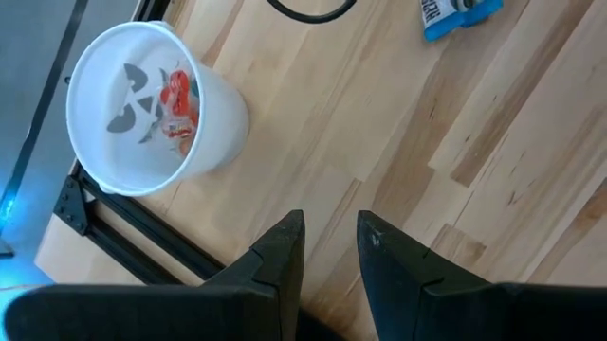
[request] How much left-right adjustment before the fingers are lined up with the white basket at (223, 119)?
[reply] Left by 87 mm
[request] how far ahead along the gripper direction is the white basket
[reply] Around 187 mm
